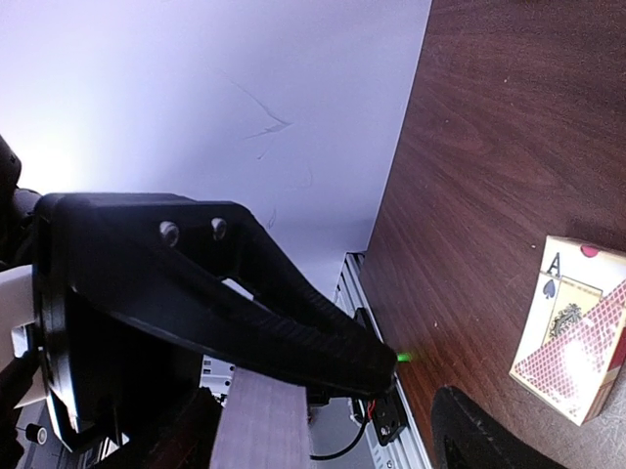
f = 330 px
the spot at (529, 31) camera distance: 185mm
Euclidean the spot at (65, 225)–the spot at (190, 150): 419mm
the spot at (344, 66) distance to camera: 400mm
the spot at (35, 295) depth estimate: 74mm
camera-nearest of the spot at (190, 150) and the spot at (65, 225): the spot at (65, 225)
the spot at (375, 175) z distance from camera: 489mm
